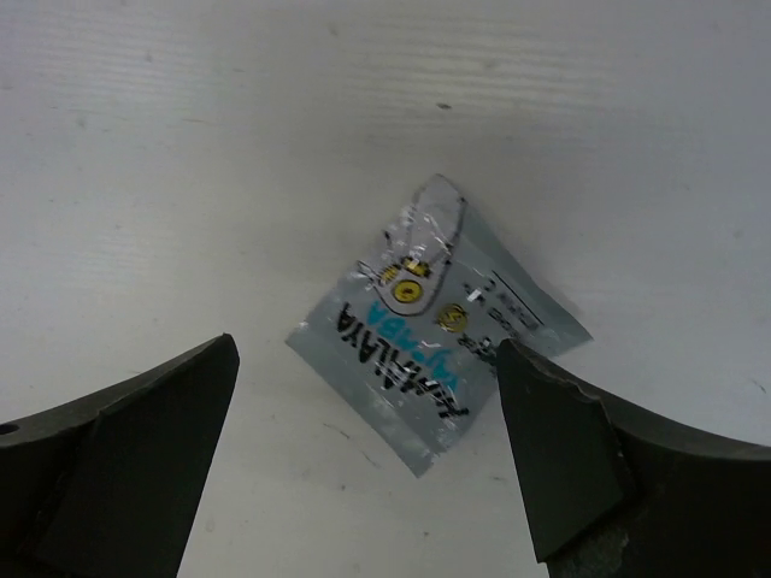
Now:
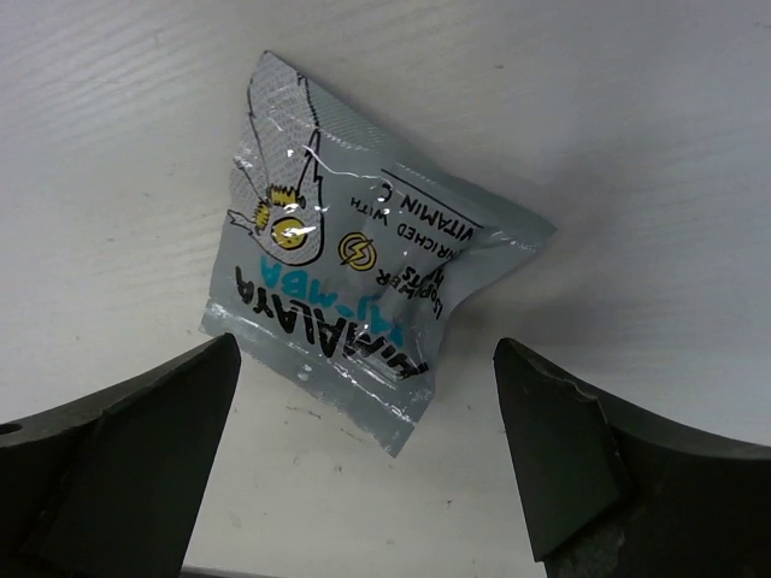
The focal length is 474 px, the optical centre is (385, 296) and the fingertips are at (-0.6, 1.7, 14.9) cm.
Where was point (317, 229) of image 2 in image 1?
[430, 295]
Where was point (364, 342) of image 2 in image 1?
[421, 383]
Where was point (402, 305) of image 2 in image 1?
[468, 363]
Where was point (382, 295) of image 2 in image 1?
[454, 352]
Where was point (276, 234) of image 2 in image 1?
[396, 289]
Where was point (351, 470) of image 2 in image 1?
[352, 491]
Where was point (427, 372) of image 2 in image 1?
[465, 416]
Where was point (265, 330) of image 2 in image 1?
[340, 355]
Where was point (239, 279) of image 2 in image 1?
[343, 312]
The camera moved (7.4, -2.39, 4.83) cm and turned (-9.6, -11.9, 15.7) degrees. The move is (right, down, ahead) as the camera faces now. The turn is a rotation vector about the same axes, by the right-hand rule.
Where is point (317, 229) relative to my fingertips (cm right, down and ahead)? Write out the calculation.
Match in image 1: (430, 295)
Lens distortion: small
Corrected for the turn = (430, 295) rotated by (9.6, 11.9, -15.7) degrees = (520, 187)
Disparity in x = 520 − 317 = 203 px
Pixels from centre = 520 − 385 = 135 px
Depth = (focal length × move right − pixels from centre × move ahead) / disparity = (474 × 7.4 − 135 × 4.83) / 203 = (3507.6 − 652.05) / 203 = 2855.55 / 203 = 14.1 cm
Right of the camera = (x − centre x) × depth / focal length = (317 − 385) × 14.1 / 474 = -2.0 cm
Down from the camera = (y − centre y) × depth / focal length = (229 − 296) × 14.1 / 474 = -2.0 cm
From the fingertips = (right, down, depth) − fingertips = (-2.0, -2.0, 14.1) − (-0.6, 1.7, 14.9) = (-1.4, -3.7, -0.8) cm
Between the fingers? no
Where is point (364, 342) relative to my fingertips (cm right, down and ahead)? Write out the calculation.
Match in image 1: (421, 383)
Lens distortion: small
Corrected for the turn = (421, 383) rotated by (9.6, 11.9, -15.7) degrees = (533, 278)
Disparity in x = 533 − 364 = 169 px
Pixels from centre = 533 − 385 = 148 px
Depth = (focal length × move right − pixels from centre × move ahead) / disparity = (474 × 7.4 − 148 × 4.83) / 169 = (3507.6 − 714.84) / 169 = 2792.76 / 169 = 16.5 cm
Right of the camera = (x − centre x) × depth / focal length = (364 − 385) × 16.5 / 474 = -0.7 cm
Down from the camera = (y − centre y) × depth / focal length = (342 − 296) × 16.5 / 474 = 1.6 cm
From the fingertips = (right, down, depth) − fingertips = (-0.7, 1.6, 16.5) − (-0.6, 1.7, 14.9) = (-0.1, -0.1, 1.6) cm
Between the fingers? maybe
